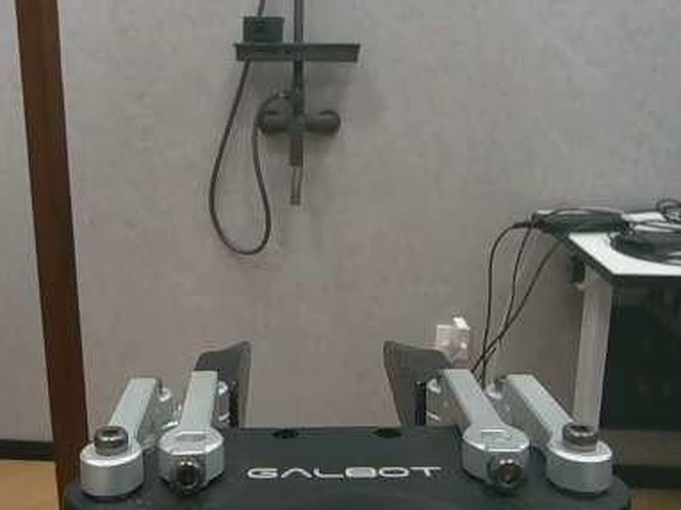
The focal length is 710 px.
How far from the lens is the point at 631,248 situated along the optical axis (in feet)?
4.43

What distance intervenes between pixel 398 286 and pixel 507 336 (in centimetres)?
30.0

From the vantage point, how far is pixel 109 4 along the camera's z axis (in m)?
1.59

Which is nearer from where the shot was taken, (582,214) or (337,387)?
(582,214)

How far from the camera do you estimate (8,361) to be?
72.29 inches

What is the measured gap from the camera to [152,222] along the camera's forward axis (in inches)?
68.19

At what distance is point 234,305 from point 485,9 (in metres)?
0.94

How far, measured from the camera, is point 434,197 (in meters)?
1.72

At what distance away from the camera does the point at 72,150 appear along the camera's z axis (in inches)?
66.23

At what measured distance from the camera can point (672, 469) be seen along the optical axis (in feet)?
6.27

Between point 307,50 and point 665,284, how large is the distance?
842 mm

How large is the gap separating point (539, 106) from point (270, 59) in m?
0.64

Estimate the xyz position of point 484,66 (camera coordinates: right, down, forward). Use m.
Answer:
(0.333, -0.440, 1.636)

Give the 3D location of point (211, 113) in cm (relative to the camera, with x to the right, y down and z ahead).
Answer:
(-31.3, -34.4, 166.1)

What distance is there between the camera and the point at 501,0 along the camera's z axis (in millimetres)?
1596

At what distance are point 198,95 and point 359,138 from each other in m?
0.40

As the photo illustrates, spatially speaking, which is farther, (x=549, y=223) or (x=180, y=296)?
(x=180, y=296)

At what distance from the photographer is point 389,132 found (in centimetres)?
167.6

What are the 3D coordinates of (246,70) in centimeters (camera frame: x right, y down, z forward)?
(-22.1, -43.7, 162.2)

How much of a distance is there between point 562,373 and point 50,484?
1.35m
